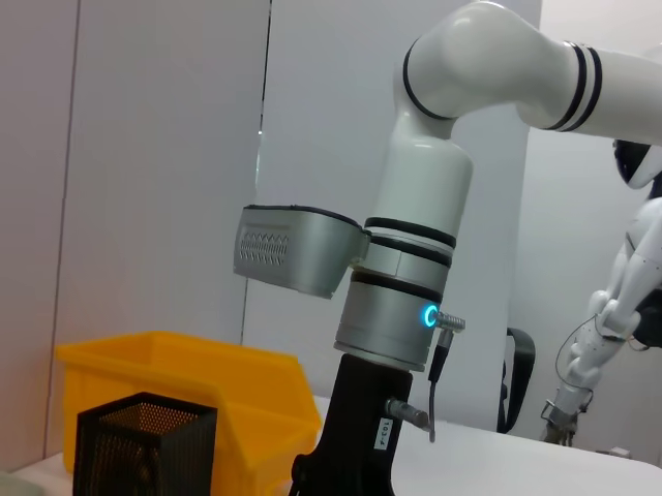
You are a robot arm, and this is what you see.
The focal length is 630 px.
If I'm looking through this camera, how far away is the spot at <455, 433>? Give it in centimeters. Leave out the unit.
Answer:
82
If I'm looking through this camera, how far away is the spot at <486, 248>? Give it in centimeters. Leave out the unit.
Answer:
90
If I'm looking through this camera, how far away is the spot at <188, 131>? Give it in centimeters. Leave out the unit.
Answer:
79
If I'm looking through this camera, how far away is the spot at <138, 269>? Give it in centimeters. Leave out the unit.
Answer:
72
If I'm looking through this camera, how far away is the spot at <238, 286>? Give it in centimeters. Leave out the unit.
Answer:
96
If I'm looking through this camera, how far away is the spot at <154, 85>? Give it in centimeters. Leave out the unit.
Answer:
72
